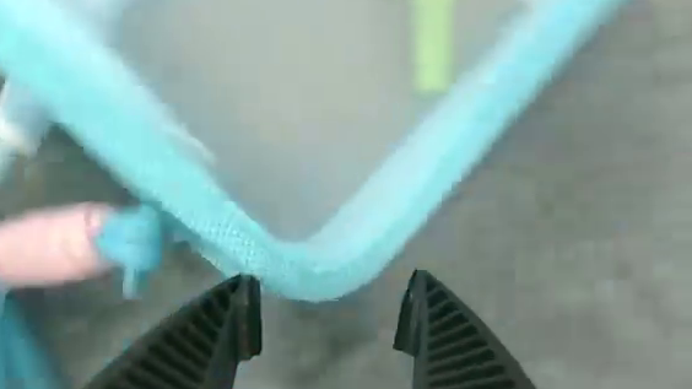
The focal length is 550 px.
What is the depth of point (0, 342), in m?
0.14
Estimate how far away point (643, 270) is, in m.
0.16
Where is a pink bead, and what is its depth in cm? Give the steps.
Pixel: (44, 247)
Opposite edges: (36, 211), (48, 285)
Size in the image = √((48 − 36)² + (285 − 211)²) = 75 px
Real size ≈ 1.8 cm
Depth = focal length × real size / size in the image = 550 × 1.8 / 75 = 13.2 cm
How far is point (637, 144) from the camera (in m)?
0.15
